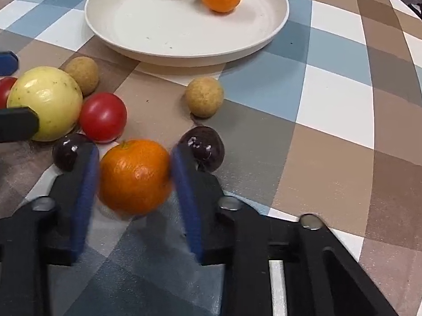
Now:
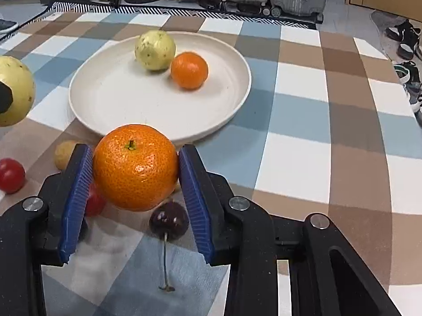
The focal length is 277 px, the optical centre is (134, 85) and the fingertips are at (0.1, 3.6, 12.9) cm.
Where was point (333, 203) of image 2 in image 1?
[378, 150]
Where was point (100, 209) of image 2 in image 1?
[118, 132]
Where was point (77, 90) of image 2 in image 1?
[95, 9]
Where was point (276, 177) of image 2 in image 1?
[318, 114]
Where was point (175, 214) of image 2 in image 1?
[209, 142]
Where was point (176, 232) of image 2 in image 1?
[209, 163]
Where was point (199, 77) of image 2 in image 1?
[231, 0]
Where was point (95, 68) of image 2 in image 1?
out of view
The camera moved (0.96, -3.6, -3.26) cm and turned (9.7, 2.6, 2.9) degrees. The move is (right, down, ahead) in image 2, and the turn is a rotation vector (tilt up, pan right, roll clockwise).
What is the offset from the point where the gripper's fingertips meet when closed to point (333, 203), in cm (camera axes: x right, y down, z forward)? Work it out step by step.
Match in image 1: (378, 150)
Lens distortion: too large to triangulate
Depth by eye: about 16.9 cm
Right of the camera: about 16.4 cm
Down from the camera: about 9.7 cm
Offset = (right, down, depth) - fingertips = (16.4, 9.7, 16.9) - (0.1, 3.6, 12.9) = (16.3, 6.1, 4.0) cm
Between the fingers? no
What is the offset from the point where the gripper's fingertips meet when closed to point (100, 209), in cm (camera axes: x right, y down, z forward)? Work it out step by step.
Match in image 1: (118, 132)
Lens distortion: too large to triangulate
Depth by eye: about 20.1 cm
Right of the camera: about -2.7 cm
Down from the camera: about 9.7 cm
Offset = (right, down, depth) - fingertips = (-2.7, 9.7, 20.1) - (0.1, 3.6, 12.9) = (-2.8, 6.1, 7.2) cm
Between the fingers? no
